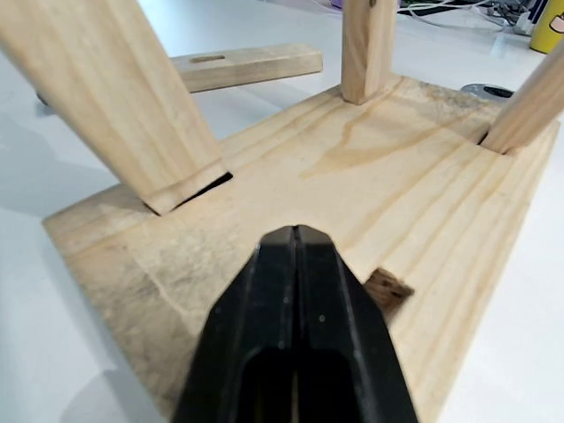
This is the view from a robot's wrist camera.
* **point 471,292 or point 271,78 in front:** point 471,292
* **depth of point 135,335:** 79 millimeters
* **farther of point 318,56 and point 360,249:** point 318,56
